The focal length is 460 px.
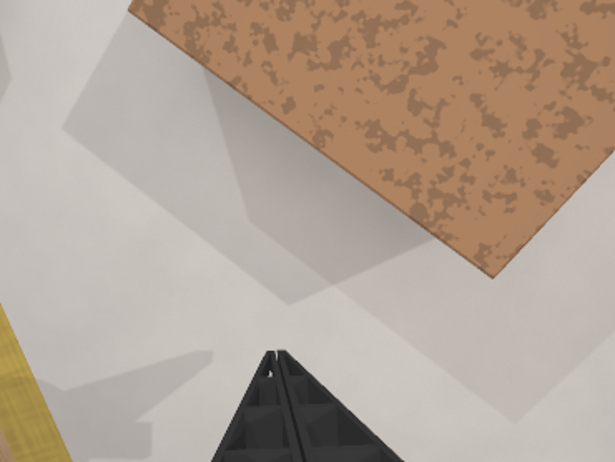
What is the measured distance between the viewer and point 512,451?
20.5cm

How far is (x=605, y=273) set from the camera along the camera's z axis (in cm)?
18.9

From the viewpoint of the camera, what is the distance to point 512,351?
0.197 metres

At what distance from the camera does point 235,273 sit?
0.201 m

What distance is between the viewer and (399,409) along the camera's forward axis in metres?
0.207

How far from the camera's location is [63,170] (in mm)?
199

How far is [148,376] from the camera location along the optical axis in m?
0.215

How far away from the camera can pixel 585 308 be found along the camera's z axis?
192mm

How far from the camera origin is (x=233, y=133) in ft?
0.622
